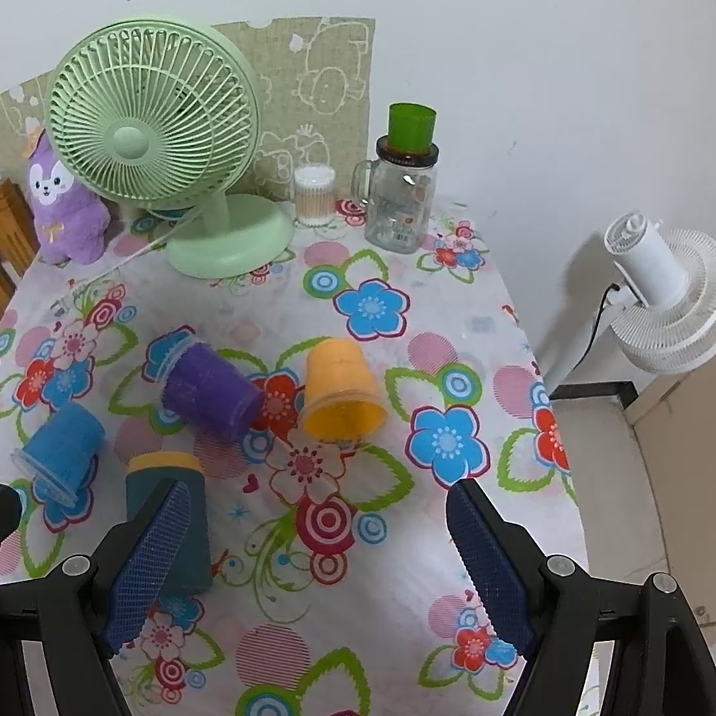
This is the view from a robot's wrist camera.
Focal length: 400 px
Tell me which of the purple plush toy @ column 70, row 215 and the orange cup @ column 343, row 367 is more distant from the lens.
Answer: The purple plush toy, I'd say.
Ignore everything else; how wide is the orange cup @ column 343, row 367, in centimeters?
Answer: I'd say 5.9 cm.
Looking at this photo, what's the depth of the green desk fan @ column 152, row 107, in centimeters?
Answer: Its depth is about 24.6 cm.
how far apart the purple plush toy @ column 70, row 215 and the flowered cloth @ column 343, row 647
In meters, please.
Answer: I get 0.590 m.
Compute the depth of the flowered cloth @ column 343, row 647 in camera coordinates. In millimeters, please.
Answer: 253 mm.
